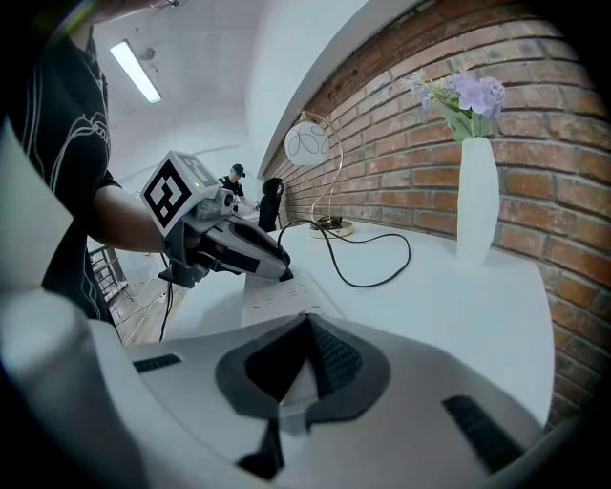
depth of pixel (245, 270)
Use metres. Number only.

0.163

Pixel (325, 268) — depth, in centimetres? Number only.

26.9

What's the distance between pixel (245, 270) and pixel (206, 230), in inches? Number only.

2.5

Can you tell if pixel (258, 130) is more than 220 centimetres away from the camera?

no

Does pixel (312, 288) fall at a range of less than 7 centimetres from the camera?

no

